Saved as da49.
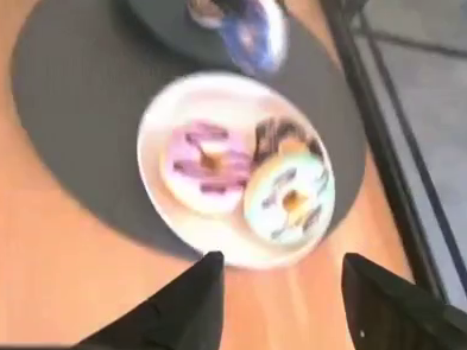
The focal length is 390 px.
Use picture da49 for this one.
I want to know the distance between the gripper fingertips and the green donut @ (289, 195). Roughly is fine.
Around 22 centimetres.
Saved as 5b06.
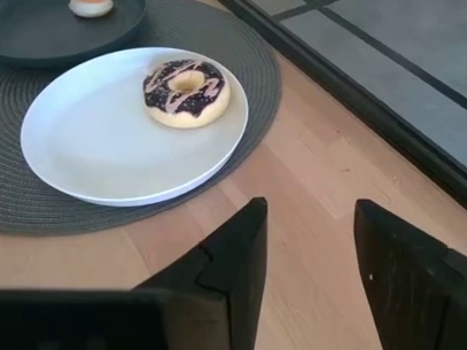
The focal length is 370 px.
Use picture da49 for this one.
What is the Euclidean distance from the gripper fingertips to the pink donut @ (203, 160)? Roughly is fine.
Around 23 centimetres.
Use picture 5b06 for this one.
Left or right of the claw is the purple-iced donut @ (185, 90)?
Left.
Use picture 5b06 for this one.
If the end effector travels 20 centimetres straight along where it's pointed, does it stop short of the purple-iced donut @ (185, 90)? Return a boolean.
True
